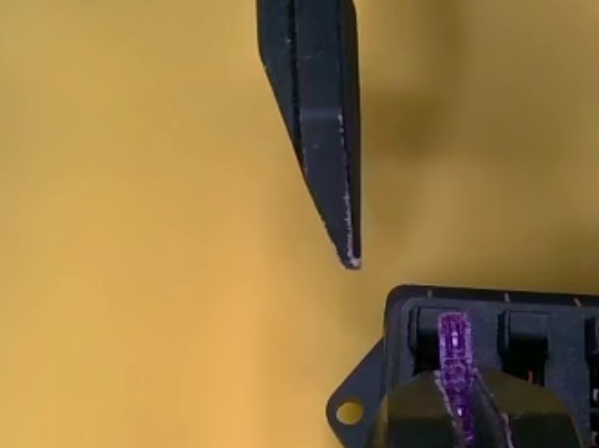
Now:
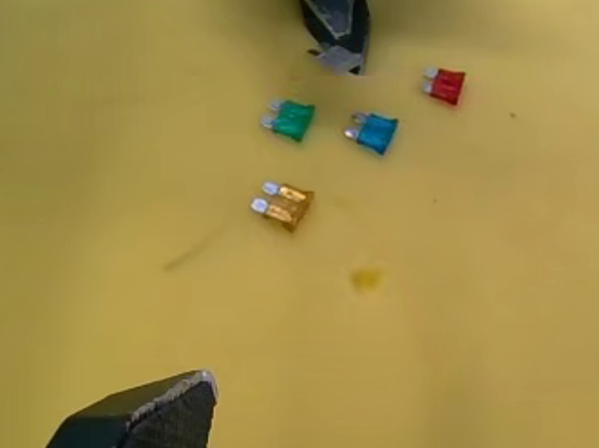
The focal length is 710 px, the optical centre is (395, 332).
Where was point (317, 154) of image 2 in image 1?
out of view
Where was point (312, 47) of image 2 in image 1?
out of view
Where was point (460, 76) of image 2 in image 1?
out of view
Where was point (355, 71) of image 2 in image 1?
out of view
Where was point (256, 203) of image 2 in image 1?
out of view
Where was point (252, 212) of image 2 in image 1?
out of view
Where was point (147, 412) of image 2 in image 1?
on the gripper
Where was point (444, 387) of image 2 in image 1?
out of view
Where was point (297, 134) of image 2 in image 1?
out of view
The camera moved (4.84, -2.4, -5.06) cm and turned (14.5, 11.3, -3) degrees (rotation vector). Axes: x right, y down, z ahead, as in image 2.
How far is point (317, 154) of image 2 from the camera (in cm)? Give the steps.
Same point in image 1: out of view, so can't triangulate
Depth ≈ 28.3 cm
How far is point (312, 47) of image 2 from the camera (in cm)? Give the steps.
Same point in image 1: out of view, so can't triangulate
Depth ≈ 30.9 cm
